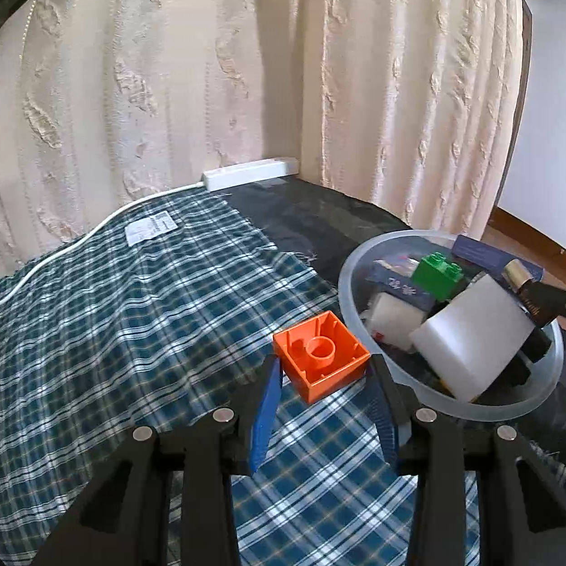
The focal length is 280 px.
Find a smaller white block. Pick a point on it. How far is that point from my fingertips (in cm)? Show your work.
Where the fingertips would meet: at (321, 363), depth ≈ 13.1 cm
Smaller white block: at (392, 316), depth ≈ 19.9 cm
Forward = object depth - fingertip depth = 19.9 - 13.1 = 6.8 cm
Right of the fingertips ≈ 5.2 cm
Down from the fingertips ≈ -1.6 cm
Straight-line distance = √(forward² + right² + down²) = √(6.8² + 5.2² + (-1.6)²) = 8.7 cm
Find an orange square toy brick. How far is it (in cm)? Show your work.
Pixel: (322, 357)
Edges: (304, 321), (340, 388)
Size in pixels = √((340 - 304)² + (388 - 321)²) = 76 px
True size ≈ 3.4 cm
Distance from the camera = focal length · true size / size in pixels = 280 · 3.4 / 76 = 12.5 cm
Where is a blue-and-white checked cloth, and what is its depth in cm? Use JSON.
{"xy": [123, 323], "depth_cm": 20.8}
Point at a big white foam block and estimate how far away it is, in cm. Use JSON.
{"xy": [471, 346], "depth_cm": 14.8}
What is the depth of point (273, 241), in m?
0.325
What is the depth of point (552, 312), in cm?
15.0
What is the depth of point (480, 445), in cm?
6.3
